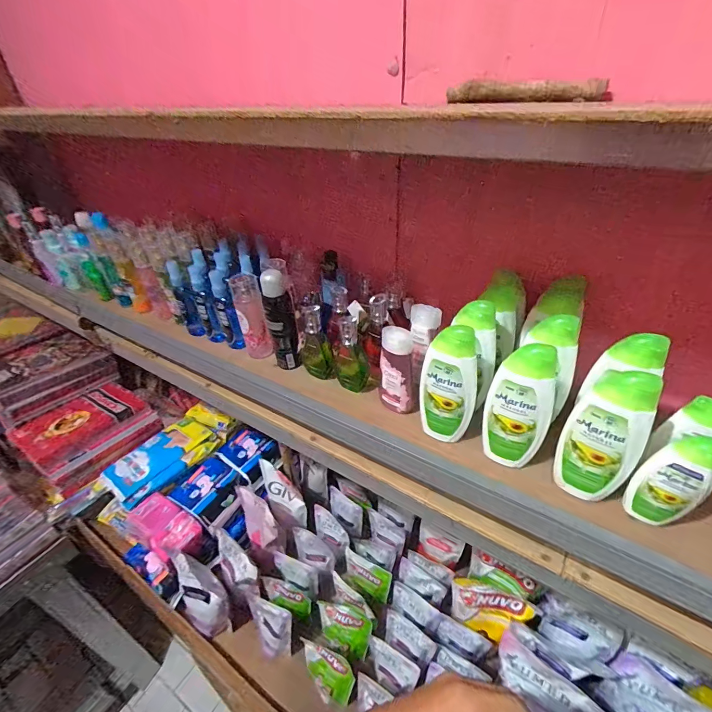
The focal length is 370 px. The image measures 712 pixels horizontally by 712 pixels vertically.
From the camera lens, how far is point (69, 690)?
1.083 meters

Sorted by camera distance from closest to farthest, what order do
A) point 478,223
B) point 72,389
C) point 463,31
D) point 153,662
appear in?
1. point 463,31
2. point 478,223
3. point 72,389
4. point 153,662

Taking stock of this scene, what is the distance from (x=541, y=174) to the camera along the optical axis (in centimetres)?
55.1

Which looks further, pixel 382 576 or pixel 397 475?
pixel 382 576

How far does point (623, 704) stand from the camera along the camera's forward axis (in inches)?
20.13

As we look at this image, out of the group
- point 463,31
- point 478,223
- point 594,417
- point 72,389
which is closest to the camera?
point 594,417

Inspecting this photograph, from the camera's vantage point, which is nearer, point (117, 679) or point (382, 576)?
point (382, 576)

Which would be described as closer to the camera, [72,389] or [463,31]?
[463,31]

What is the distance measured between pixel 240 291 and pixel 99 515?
64.2 centimetres

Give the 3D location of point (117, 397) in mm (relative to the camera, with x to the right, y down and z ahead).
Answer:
(-621, 109, 950)

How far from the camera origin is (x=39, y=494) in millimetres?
786

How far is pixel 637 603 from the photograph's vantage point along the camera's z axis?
33.9cm

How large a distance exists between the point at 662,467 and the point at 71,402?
118.7 cm

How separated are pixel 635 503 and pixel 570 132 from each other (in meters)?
0.493

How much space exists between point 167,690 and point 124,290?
128.4cm

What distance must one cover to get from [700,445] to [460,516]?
0.748 feet

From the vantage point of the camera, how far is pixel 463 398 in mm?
435

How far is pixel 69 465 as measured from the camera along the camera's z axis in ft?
2.714

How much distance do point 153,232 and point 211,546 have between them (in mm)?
631

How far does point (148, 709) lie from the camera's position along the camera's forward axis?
1149mm

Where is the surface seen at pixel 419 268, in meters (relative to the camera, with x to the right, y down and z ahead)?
(0.108, -0.148, 0.619)

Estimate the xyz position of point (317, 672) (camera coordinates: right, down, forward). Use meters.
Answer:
(-0.060, 0.500, 0.576)

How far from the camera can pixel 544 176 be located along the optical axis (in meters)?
0.553
